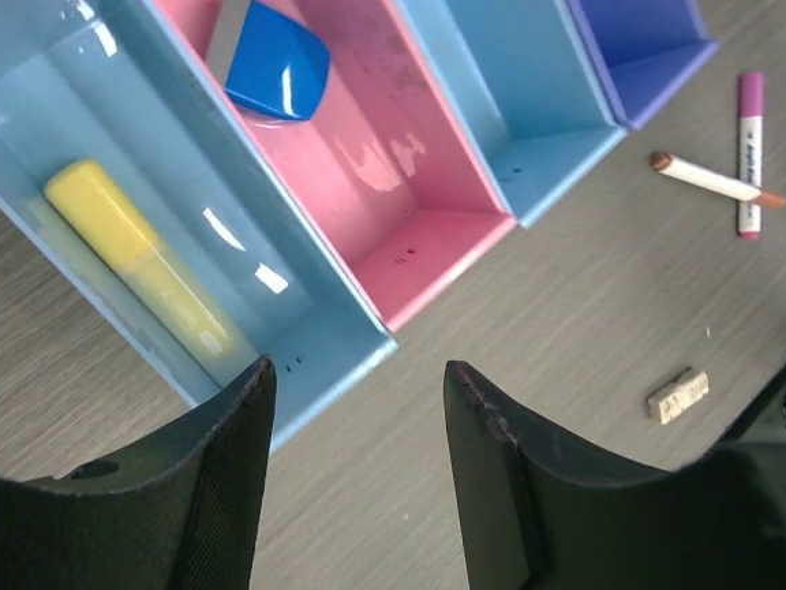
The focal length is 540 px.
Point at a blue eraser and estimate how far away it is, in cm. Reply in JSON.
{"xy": [270, 63], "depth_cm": 22.7}
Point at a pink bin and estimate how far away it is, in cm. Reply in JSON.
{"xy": [382, 171], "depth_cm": 27.8}
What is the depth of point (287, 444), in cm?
28.7
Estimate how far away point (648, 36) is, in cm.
28.6
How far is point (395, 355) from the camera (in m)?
0.306
